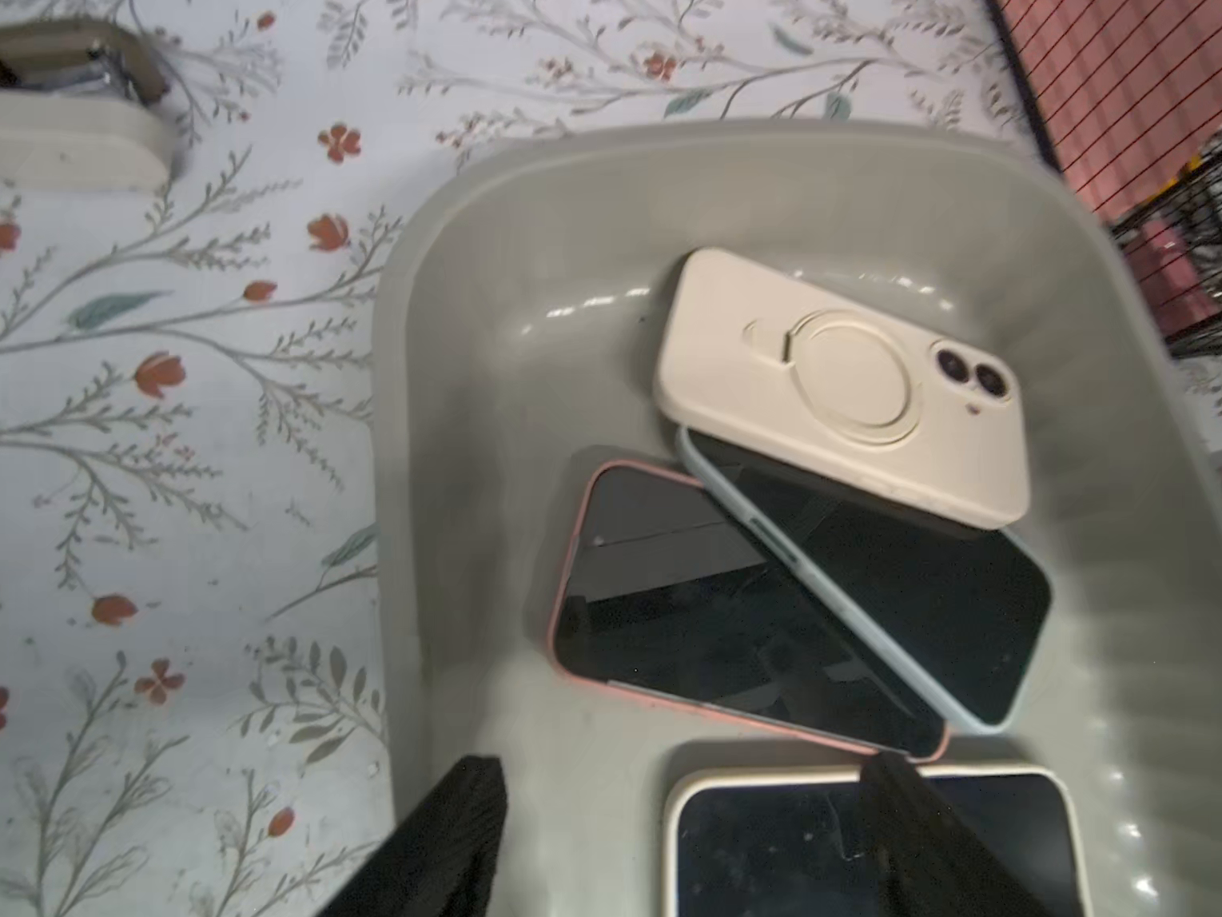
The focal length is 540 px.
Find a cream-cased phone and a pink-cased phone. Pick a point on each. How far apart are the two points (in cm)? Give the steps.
Cream-cased phone: at (794, 371), depth ~ 19.8 cm
Pink-cased phone: at (846, 744), depth ~ 18.7 cm
Offset in the image plane ~ 12.4 cm
Depth offset = 19.8 - 18.7 = 1.1 cm
Total distance = sqrt(offset in the image plane**2 + depth offset**2) = sqrt(12.4**2 + 1.1**2) = 12.4 cm
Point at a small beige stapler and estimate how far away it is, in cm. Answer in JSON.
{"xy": [37, 94], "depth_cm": 17.7}
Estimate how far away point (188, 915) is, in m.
0.155
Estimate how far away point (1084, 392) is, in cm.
20.9
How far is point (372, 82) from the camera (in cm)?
22.9
